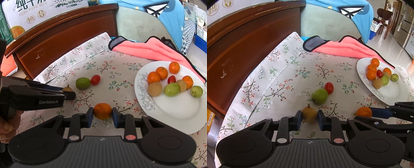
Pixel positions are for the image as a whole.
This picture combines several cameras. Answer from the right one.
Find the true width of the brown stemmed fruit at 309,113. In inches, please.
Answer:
The brown stemmed fruit at 309,113: about 1.1 in.
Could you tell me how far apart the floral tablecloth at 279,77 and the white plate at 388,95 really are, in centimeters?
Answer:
Estimated: 29.8 cm.
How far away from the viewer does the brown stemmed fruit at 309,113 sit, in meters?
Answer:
Estimated at 0.147 m.
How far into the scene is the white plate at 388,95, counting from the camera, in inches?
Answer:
That's 8.0 in.
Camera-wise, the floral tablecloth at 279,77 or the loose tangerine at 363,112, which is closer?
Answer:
The closer one is the loose tangerine.
